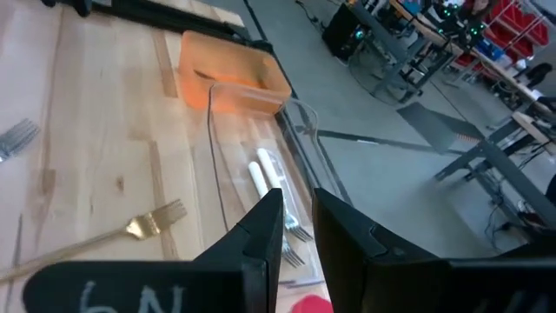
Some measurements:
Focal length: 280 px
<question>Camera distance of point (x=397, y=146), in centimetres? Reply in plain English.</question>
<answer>Its depth is about 270 centimeters.</answer>
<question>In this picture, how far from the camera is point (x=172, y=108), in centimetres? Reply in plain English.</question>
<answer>Depth: 44 centimeters.</answer>
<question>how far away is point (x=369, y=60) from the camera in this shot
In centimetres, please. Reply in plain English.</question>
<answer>Roughly 357 centimeters from the viewpoint.</answer>
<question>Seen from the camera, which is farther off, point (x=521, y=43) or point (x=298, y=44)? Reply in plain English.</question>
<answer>I think point (x=521, y=43).</answer>
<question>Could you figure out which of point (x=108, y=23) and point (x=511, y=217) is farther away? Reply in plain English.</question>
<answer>Point (x=511, y=217) is the more distant one.</answer>
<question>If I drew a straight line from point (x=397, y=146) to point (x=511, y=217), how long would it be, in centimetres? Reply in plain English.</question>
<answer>Looks like 108 centimeters.</answer>
